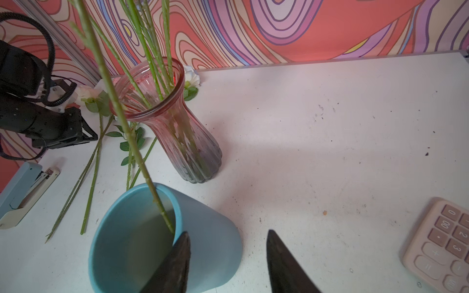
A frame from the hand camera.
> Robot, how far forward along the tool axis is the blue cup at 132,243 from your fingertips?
33 mm
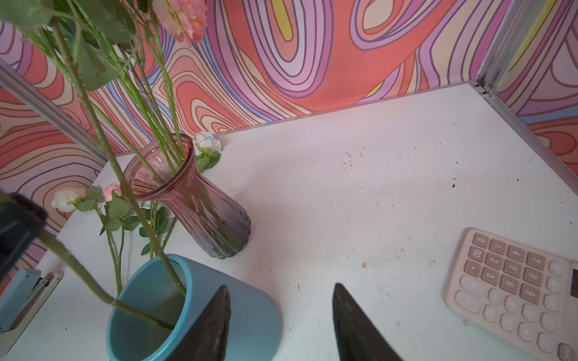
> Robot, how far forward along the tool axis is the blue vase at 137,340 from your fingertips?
28 mm
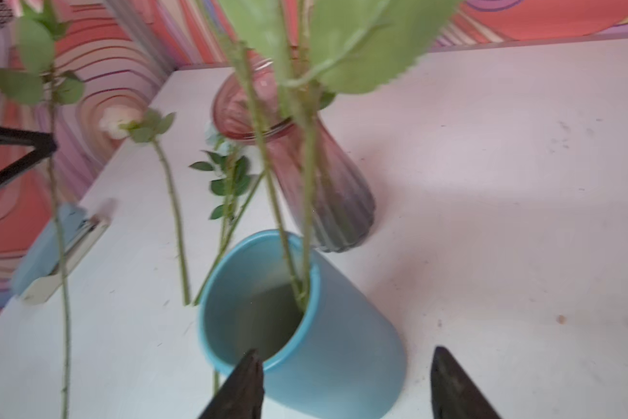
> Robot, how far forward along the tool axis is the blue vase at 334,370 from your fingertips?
60 mm
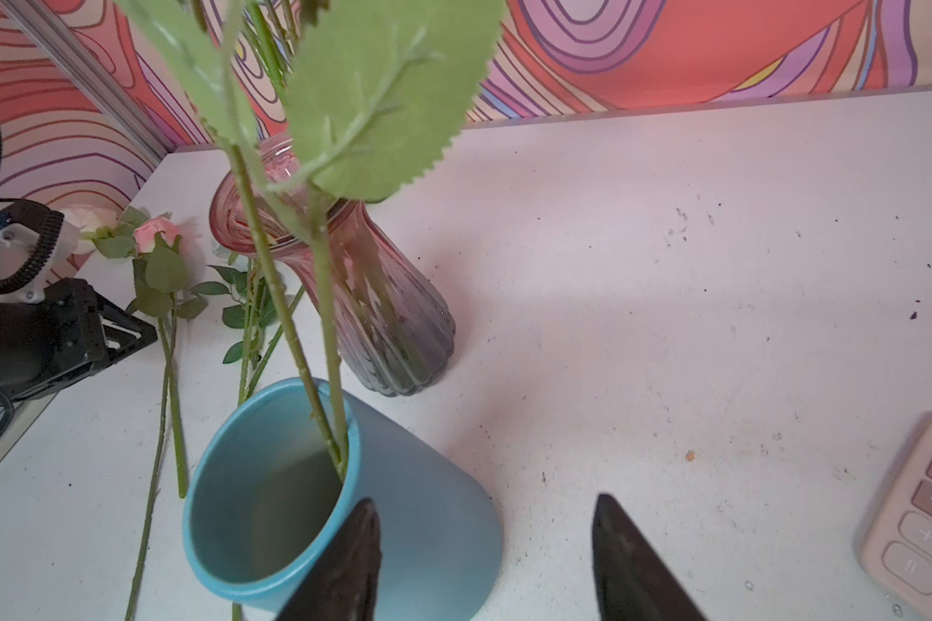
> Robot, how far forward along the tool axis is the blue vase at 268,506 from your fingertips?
68 mm
